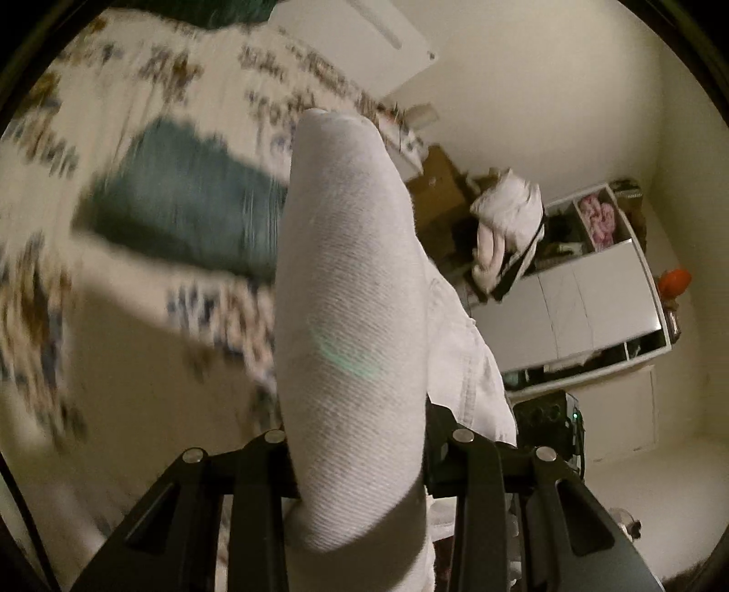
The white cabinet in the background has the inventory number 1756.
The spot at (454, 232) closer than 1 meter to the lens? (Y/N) N
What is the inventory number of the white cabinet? 1756
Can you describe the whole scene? A gripper holds a bunched piece of pale fabric up close to the camera, above a surface covered with a floral sheet. A folded blue-green cloth lies on the sheet. In the background, seen at a tilt, there is a white cabinet with assorted items in and on it, against a pale wall.
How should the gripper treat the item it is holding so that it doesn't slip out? Keep a firm, steady grip on it.
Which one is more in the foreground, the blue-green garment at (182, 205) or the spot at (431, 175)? blue-green garment at (182, 205)
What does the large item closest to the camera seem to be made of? It seems to be made of a woven fabric with a fine ribbed texture.
